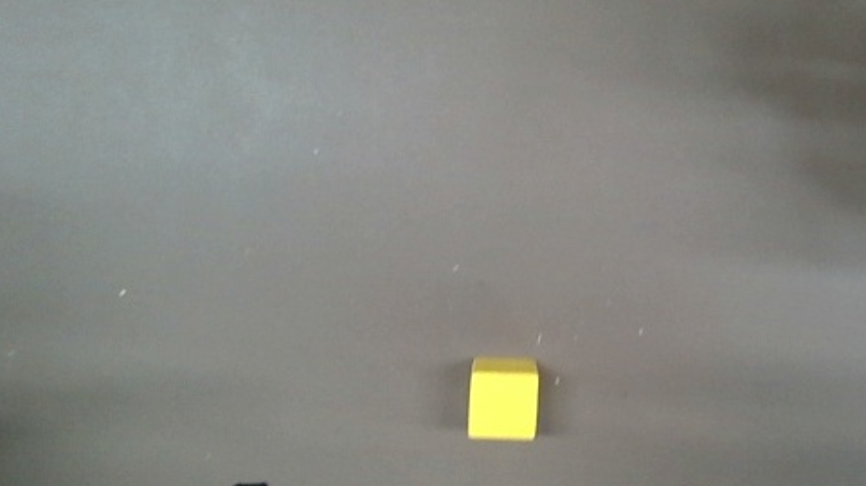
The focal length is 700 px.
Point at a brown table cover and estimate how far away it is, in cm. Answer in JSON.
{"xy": [308, 90], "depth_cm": 54.4}
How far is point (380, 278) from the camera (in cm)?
55.6
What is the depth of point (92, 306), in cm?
55.6
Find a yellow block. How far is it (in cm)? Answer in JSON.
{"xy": [501, 398], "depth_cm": 51.0}
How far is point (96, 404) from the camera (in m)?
0.562
